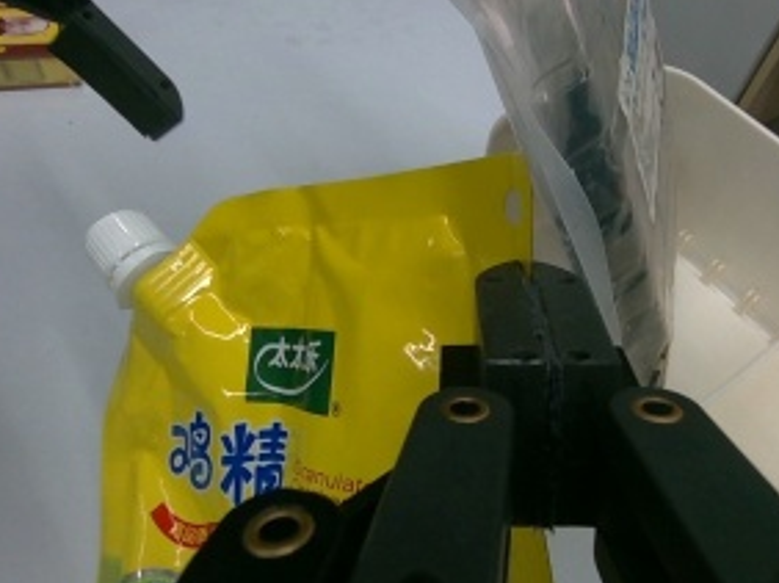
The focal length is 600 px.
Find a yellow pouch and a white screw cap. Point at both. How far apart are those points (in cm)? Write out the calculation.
Yellow pouch: pixel (302, 308), depth ≈ 15.5 cm
White screw cap: pixel (128, 244), depth ≈ 16.1 cm
Gap across the image ≈ 5.2 cm
Depth gap = 16.1 - 15.5 = 0.6 cm
Distance = √(gap across the image² + depth gap²) = √(5.2² + 0.6²) = 5.2 cm
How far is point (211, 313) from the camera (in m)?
0.15
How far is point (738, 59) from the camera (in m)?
1.37
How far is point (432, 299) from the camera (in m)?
0.14
